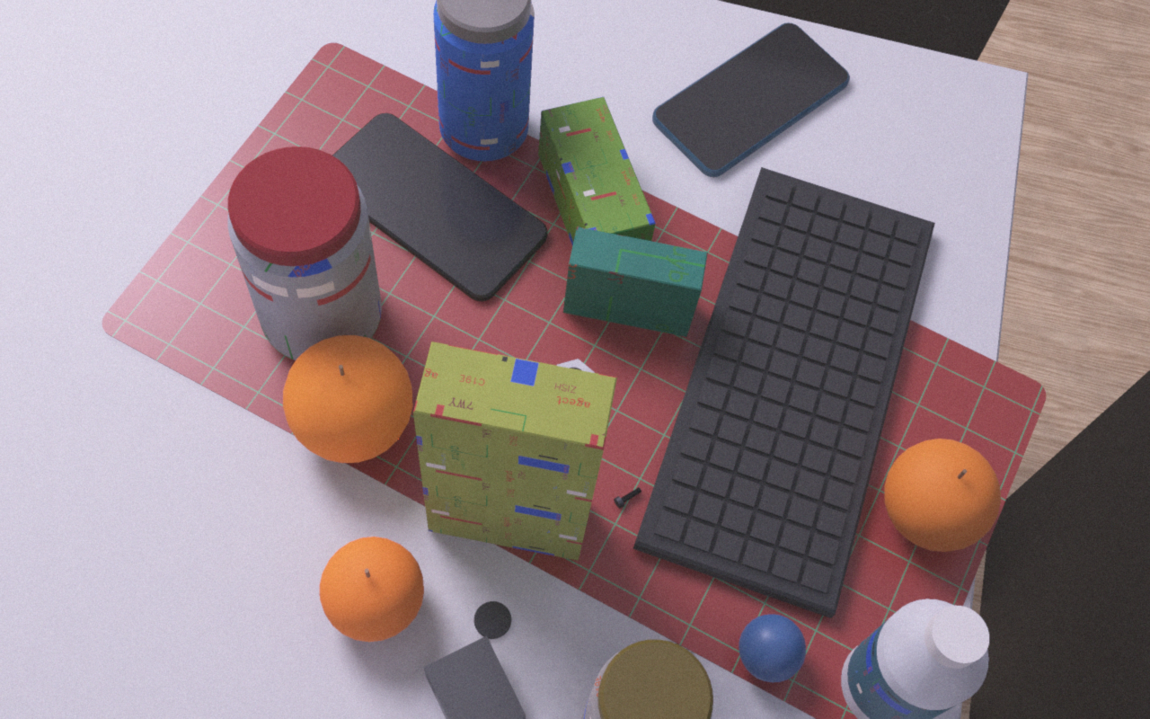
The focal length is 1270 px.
From where the picture was taken, the phone at 750,99 is about 95.2 centimeters away.
The distance separating the phone at 750,99 and the ball at 772,648 is roughly 42.0 centimeters.
Measured in 3D, the distance from pixel 874,306 to the box at 510,448 is 33.9 centimeters.
The distance separating pixel 427,9 and pixel 529,115 is roughly 12.5 centimeters.
Straight-line distance, pixel 799,392 to pixel 871,204: 16.3 centimeters.
Measured from the camera, the box at 510,448 is 64.7 centimeters away.
The picture puts the ball at 772,648 at a depth of 74.2 centimeters.
